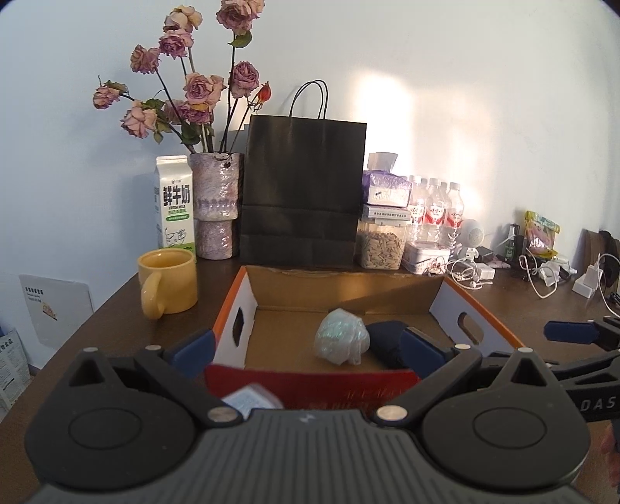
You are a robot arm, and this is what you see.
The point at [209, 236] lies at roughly 0.618 m from the camera.
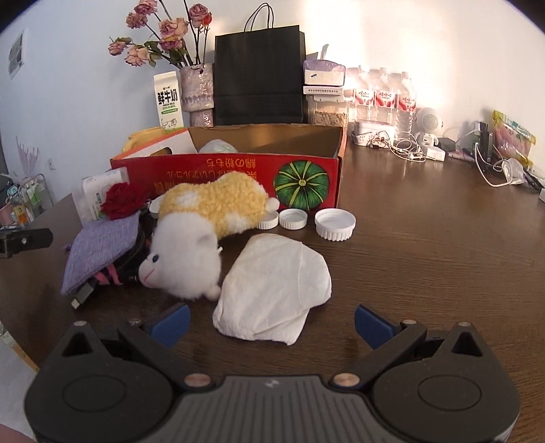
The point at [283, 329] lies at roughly 0.154 m from the camera.
